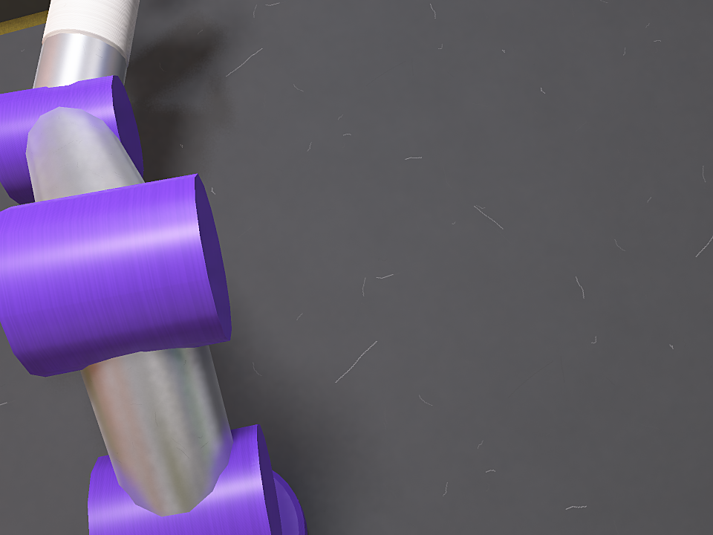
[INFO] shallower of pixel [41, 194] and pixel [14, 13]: Pixel [41, 194]
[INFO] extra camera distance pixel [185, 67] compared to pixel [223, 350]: 13 cm
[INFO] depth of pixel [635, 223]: 65 cm
